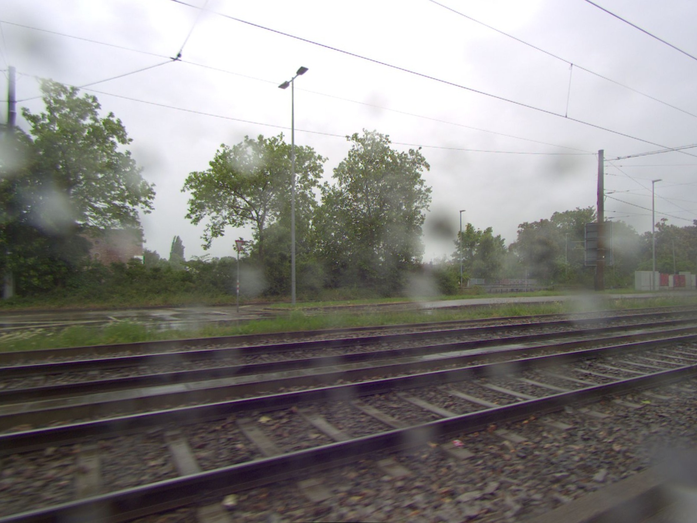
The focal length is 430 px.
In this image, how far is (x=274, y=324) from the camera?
948 cm

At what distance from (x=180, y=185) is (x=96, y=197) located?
5004 millimetres

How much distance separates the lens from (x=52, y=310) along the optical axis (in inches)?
859

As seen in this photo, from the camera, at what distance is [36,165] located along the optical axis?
69.2 feet

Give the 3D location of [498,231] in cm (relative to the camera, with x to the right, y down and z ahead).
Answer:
(1807, -343, 5199)

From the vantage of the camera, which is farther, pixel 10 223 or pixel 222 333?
pixel 10 223

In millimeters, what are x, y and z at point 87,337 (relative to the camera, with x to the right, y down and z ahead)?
(-4800, 1351, 7816)

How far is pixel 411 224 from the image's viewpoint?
126 feet

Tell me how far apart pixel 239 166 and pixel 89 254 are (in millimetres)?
10284

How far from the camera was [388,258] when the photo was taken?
38.8 meters

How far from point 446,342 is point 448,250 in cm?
4542

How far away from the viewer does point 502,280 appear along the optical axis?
54093 millimetres

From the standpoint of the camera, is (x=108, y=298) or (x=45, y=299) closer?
(x=45, y=299)

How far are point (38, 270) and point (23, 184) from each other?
446cm

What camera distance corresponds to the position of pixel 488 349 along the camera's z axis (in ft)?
24.3

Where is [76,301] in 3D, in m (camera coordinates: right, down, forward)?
(-14.53, 2.07, 22.70)

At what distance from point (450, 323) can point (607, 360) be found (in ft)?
15.4

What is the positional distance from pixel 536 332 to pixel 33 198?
25.5m

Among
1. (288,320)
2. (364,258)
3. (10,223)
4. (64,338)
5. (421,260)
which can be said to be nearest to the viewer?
(64,338)

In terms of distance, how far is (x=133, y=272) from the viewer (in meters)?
27.2

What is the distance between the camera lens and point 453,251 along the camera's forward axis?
51.9 meters

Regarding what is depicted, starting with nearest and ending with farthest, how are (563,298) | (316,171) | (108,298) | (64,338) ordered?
(64,338)
(563,298)
(108,298)
(316,171)

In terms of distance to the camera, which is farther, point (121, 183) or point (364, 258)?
point (364, 258)
